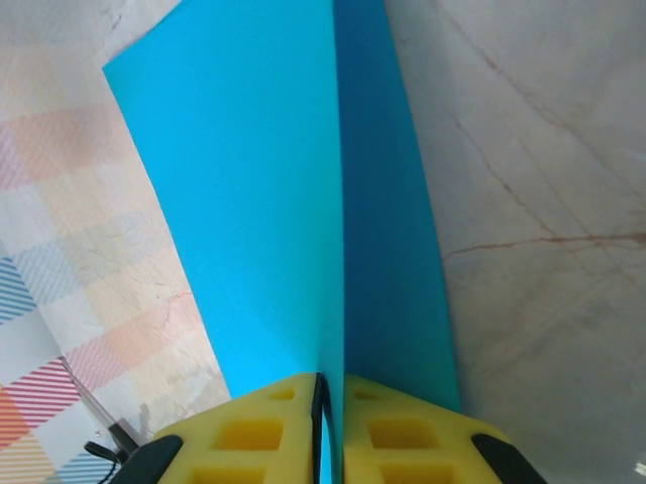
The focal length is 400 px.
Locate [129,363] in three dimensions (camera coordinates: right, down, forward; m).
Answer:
(-0.133, 0.084, 0.277)

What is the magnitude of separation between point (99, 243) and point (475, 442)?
0.203 metres

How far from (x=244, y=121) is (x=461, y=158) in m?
0.049

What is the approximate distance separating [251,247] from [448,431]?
0.064 m

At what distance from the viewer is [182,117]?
0.103 m

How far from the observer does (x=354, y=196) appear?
7.0 centimetres

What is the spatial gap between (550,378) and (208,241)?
0.309 feet

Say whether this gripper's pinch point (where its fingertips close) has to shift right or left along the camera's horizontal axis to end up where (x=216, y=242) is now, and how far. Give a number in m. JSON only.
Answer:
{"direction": "left", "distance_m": 0.032}

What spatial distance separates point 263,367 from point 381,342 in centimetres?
6.3

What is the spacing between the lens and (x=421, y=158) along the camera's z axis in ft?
0.207

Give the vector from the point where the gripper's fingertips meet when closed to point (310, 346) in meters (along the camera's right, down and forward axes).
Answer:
(-0.004, -0.008, 0.011)

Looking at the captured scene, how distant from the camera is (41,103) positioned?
0.176 metres

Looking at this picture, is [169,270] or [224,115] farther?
[169,270]

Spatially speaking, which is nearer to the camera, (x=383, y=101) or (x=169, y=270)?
(x=383, y=101)

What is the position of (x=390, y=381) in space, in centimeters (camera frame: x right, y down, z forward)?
(1.5, 2.8, 8.1)

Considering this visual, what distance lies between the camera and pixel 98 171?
0.163 metres

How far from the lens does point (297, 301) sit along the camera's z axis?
0.101m

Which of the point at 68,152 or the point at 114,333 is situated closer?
the point at 68,152

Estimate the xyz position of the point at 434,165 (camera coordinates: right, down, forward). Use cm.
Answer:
(1.8, -1.2, 6.2)

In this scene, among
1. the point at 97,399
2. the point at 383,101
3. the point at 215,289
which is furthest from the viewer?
the point at 97,399

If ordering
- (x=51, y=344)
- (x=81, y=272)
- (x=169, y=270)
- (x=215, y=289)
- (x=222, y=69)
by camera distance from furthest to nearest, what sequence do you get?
(x=51, y=344)
(x=81, y=272)
(x=169, y=270)
(x=215, y=289)
(x=222, y=69)

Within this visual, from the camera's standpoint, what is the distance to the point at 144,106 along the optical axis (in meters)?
0.113

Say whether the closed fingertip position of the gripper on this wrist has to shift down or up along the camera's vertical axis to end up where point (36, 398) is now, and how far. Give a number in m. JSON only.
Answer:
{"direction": "down", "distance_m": 0.201}

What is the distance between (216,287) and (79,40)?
9.1 cm

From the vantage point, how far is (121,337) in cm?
26.1

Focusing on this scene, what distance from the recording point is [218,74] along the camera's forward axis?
0.086 m

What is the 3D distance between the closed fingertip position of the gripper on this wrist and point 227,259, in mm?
48
